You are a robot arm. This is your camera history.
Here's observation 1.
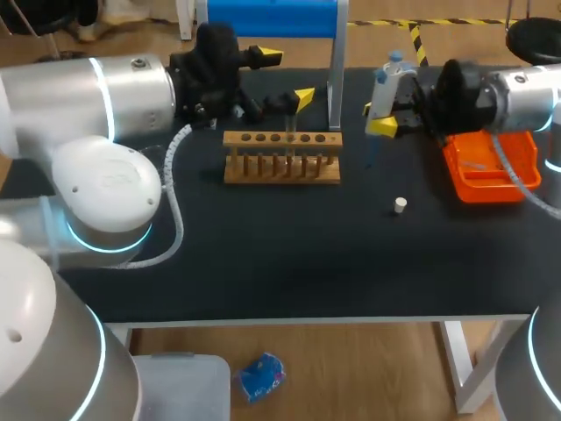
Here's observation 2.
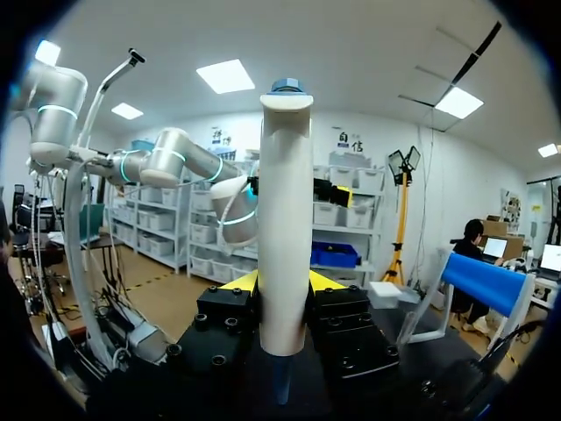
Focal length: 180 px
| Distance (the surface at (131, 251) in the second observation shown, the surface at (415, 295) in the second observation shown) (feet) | 12.9 |
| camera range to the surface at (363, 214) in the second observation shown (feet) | 5.9 |
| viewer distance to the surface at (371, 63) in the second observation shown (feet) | 4.4 |
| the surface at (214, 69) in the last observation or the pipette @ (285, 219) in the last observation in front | pipette @ (285, 219) in the last observation |
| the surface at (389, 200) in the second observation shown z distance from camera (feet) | 7.2 |
